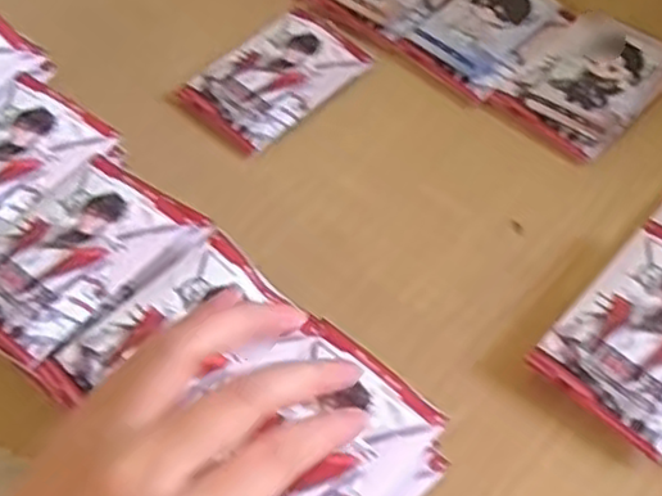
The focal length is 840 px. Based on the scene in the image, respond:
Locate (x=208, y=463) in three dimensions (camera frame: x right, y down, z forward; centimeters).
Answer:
(-3.8, 6.6, 25.8)

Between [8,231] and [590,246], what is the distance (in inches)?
11.79

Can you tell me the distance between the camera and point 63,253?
402mm

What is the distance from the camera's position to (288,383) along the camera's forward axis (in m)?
0.28

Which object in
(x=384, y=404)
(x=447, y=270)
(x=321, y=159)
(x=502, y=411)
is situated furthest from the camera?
(x=321, y=159)

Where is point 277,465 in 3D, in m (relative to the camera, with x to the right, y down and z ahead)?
(-0.017, 0.068, 0.262)

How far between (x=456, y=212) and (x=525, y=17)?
0.481 ft

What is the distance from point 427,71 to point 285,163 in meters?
0.11

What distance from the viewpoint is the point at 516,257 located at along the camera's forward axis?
1.463ft

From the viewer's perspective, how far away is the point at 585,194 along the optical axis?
0.46 metres

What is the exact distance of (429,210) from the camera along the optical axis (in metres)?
0.47

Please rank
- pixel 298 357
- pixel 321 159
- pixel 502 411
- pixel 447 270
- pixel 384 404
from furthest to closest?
pixel 321 159 > pixel 447 270 > pixel 502 411 > pixel 384 404 > pixel 298 357

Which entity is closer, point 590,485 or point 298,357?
point 298,357

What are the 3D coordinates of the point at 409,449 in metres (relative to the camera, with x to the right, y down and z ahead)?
(0.033, 0.084, 0.350)

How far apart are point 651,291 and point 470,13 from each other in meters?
0.22

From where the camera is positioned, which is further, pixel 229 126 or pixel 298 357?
pixel 229 126

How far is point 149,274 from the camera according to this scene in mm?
396

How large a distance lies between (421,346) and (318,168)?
0.423 feet

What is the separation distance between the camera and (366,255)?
455 mm

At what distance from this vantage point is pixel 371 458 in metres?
0.34

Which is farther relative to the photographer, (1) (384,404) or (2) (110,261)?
(2) (110,261)

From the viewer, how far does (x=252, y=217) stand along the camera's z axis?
1.545 ft

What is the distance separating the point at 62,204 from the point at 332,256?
5.56 inches
